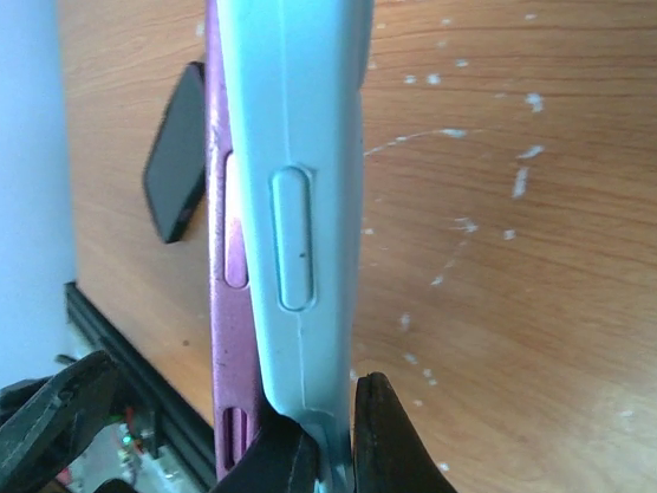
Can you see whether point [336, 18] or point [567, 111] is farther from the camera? point [567, 111]
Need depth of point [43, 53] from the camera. 68.2cm
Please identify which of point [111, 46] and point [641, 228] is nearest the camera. point [641, 228]
